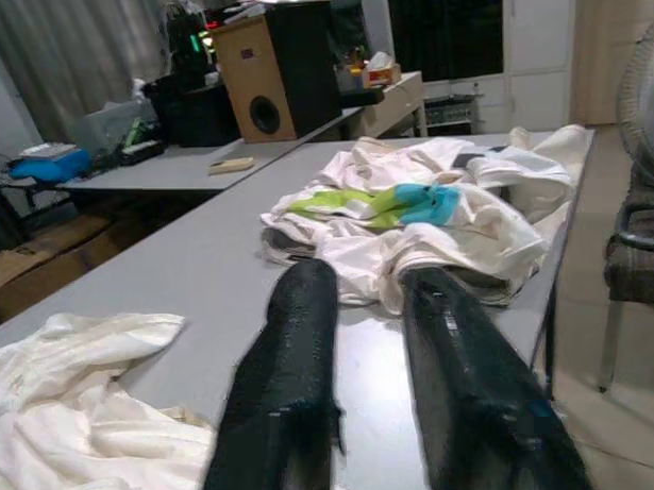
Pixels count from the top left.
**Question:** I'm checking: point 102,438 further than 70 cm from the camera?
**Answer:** nope

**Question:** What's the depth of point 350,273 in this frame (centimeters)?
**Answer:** about 49.0 cm

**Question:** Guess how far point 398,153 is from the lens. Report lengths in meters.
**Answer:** about 0.766 m

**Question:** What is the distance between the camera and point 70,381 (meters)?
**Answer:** about 0.438 m

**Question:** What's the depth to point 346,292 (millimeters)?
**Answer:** about 492 mm

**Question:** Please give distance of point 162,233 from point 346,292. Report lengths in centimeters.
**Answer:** about 49.9 cm

